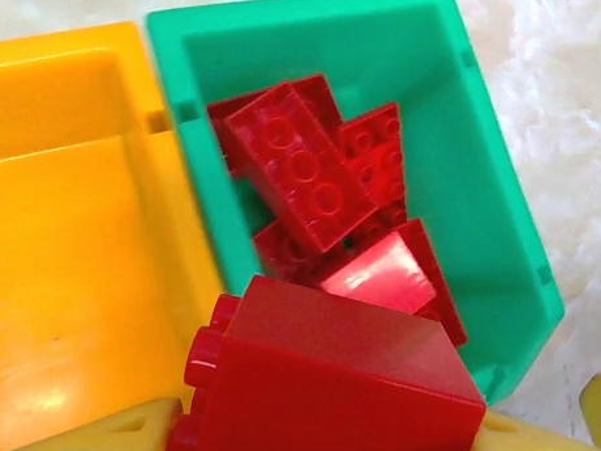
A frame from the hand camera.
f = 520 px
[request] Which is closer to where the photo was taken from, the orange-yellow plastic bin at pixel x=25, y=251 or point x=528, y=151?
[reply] orange-yellow plastic bin at pixel x=25, y=251
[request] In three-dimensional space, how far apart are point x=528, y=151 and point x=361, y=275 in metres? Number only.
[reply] 0.166
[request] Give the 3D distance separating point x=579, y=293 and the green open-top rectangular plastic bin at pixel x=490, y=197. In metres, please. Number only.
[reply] 0.138
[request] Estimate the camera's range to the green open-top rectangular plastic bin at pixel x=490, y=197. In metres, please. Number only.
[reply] 0.204
